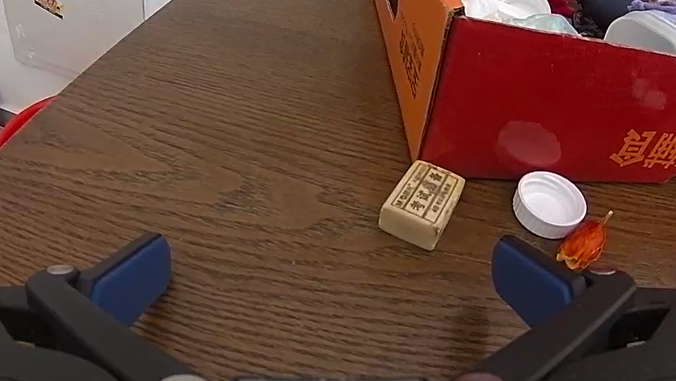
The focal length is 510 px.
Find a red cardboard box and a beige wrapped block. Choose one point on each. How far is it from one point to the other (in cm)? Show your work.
Red cardboard box: at (643, 131), depth ~ 18.5 cm
Beige wrapped block: at (422, 204), depth ~ 17.3 cm
Offset across the image ~ 10.2 cm
Depth offset = 18.5 - 17.3 = 1.2 cm
Distance = sqrt(offset across the image**2 + depth offset**2) = sqrt(10.2**2 + 1.2**2) = 10.3 cm
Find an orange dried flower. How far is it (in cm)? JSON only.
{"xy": [583, 243], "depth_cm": 16.4}
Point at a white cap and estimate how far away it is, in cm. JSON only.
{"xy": [548, 204], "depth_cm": 18.2}
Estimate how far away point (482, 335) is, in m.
0.14
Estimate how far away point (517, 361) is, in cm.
6.4
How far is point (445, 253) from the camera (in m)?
0.17
